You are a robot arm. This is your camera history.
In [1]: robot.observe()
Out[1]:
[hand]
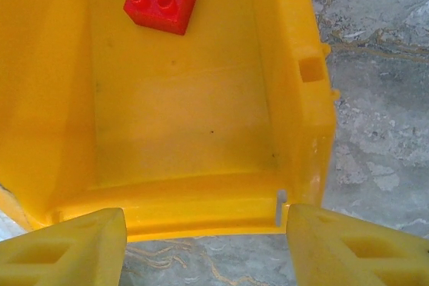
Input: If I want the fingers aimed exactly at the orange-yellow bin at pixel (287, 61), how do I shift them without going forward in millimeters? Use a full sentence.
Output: The lateral and vertical move bringing the gripper in line with the orange-yellow bin at pixel (287, 61) is 24 mm right and 46 mm up.
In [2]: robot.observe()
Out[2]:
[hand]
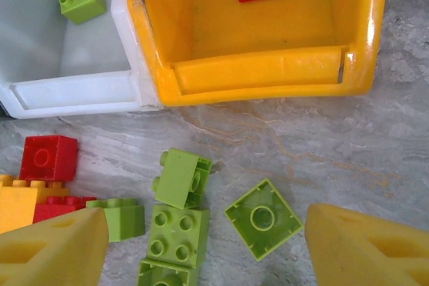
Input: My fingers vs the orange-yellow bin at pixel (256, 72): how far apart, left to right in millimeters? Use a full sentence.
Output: Measured sideways from the fingers, the position of the orange-yellow bin at pixel (256, 72) is 29 mm right.
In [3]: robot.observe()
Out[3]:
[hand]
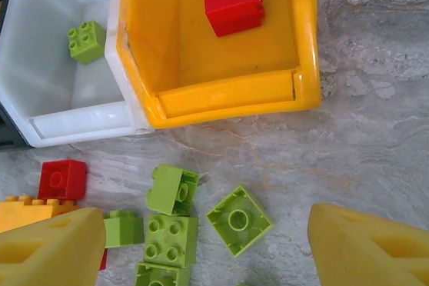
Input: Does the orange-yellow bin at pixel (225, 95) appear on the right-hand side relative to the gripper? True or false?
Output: true
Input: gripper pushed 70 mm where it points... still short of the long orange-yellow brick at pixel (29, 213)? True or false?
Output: true
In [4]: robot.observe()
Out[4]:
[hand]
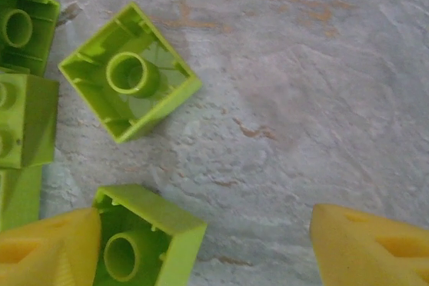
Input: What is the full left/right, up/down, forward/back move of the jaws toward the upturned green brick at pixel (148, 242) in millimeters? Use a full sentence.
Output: In the tool frame, the upturned green brick at pixel (148, 242) is offset from the fingertips by 18 mm left, 8 mm down and 1 mm back.
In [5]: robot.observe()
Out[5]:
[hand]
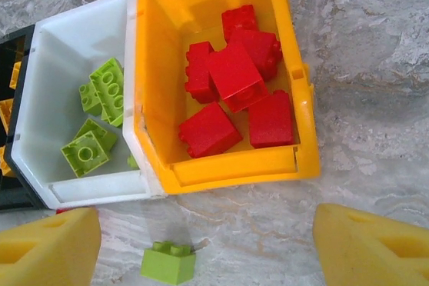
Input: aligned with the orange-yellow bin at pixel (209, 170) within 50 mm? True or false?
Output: false
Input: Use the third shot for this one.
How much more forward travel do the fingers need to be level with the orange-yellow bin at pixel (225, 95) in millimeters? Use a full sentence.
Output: Looking down the gripper's axis, the fingertips are behind the orange-yellow bin at pixel (225, 95) by 114 mm.
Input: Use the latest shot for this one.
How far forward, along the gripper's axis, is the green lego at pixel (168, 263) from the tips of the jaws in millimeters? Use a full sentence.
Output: Depth-wise, along the approach, the green lego at pixel (168, 263) lies in front of the fingers by 82 mm.
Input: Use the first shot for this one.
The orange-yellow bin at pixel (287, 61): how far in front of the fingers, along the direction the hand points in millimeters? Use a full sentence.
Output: Looking down the gripper's axis, the fingertips are behind the orange-yellow bin at pixel (287, 61) by 18 mm.
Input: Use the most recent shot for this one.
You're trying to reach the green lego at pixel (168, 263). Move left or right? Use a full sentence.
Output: To center on the green lego at pixel (168, 263), the arm must translate left.
